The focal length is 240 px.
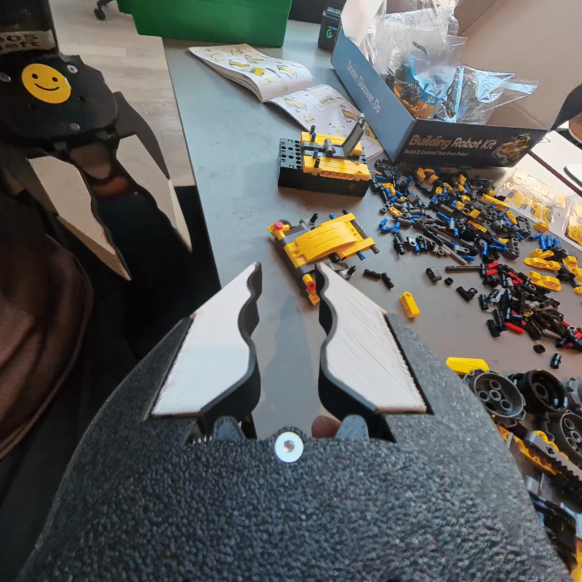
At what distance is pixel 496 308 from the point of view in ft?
0.790

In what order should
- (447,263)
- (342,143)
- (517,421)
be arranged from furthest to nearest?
(342,143)
(447,263)
(517,421)

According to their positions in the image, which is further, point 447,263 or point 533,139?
point 533,139

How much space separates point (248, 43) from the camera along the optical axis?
475mm

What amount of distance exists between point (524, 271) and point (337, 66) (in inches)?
18.57

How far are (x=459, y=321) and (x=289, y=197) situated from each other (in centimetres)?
21.1

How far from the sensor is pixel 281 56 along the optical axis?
1.554 ft

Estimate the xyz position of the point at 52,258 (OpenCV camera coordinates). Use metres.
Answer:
(-0.238, -0.032, 0.243)

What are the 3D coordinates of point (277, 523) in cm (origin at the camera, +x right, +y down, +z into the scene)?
(-0.2, 4.0, 4.2)

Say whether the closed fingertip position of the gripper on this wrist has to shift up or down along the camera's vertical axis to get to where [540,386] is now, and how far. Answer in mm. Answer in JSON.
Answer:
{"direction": "down", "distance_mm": 88}

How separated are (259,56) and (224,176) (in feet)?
1.133

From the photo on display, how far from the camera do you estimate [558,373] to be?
21.5cm

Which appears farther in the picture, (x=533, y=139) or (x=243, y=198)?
(x=533, y=139)

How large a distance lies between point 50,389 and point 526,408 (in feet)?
1.286

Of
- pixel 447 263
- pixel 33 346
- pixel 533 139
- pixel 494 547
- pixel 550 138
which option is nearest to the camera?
pixel 494 547

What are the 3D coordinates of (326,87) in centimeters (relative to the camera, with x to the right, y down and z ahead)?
(5.8, -33.9, 40.6)

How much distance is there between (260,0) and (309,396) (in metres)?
0.636

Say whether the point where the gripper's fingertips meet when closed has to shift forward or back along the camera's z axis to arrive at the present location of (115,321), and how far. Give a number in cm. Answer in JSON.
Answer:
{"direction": "forward", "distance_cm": 13.7}

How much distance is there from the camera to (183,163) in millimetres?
1287

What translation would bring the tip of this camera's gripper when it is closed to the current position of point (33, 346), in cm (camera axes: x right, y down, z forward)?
(-21.1, 6.0, 4.8)

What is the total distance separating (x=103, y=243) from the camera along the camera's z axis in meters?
0.191

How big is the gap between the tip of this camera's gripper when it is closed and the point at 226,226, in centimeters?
11.3

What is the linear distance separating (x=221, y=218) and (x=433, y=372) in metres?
0.222

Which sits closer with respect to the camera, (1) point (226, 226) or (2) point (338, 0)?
(1) point (226, 226)

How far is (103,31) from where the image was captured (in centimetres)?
192.9

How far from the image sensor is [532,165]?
1.389 feet

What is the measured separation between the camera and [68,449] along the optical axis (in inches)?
7.83
